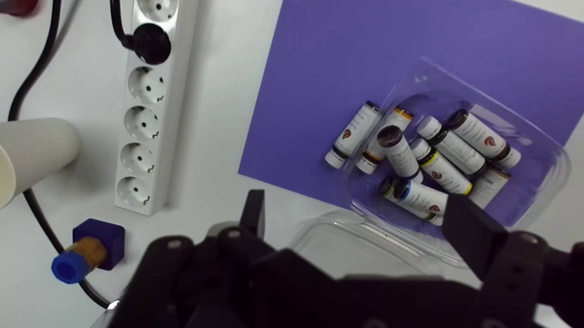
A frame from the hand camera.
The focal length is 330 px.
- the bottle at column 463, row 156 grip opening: 2.4 cm
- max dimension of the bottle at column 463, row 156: 8.6 cm
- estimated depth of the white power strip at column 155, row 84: 35.9 cm
